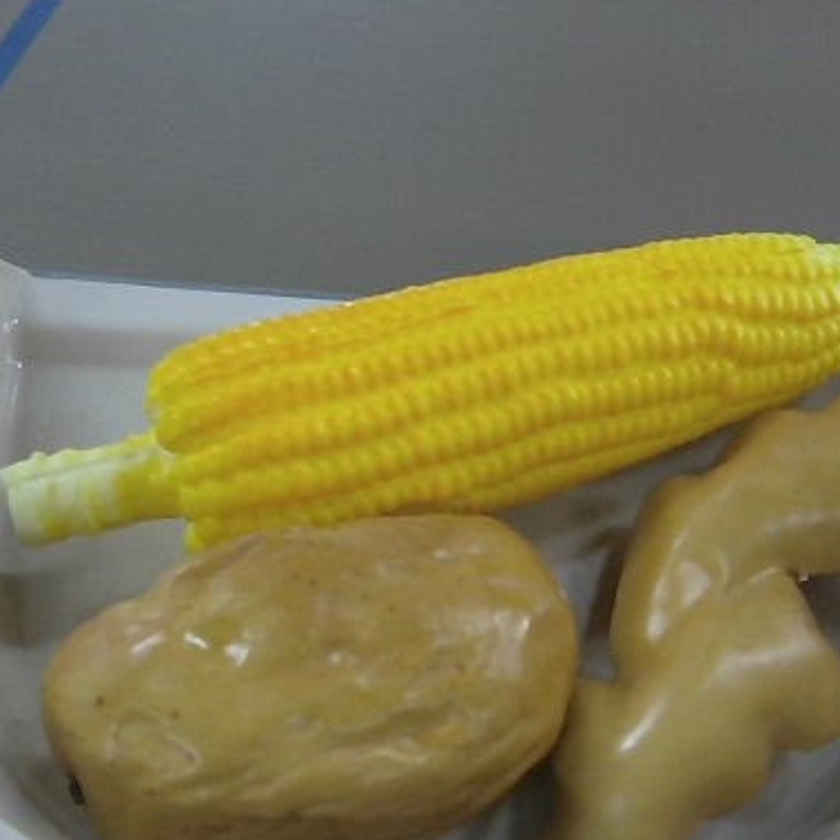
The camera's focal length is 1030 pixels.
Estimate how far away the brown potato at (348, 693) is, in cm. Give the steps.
Real span ≈ 8.3 cm
Endpoints: (55, 744), (577, 655)
Apparent span = √((577 − 55)² + (744 − 655)²) = 530 px
Distance from the camera = focal length × real span / apparent span = 1030 × 8.3 / 530 = 16.1 cm
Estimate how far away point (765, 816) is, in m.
0.20
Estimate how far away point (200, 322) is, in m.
0.26
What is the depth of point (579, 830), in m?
0.17
